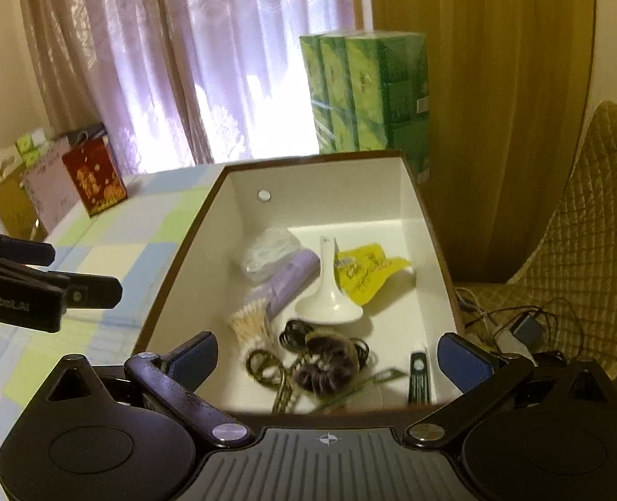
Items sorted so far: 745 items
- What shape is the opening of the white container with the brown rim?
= Roughly rectangular
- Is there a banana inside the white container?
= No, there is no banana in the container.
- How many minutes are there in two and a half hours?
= 150 minutes
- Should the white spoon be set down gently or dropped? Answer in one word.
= Gently
- What depth would a depth sensor at the camera report for the lilac tube at <291, 281>? In mm, please.
= 403
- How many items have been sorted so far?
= So far, 745 items have been sorted.
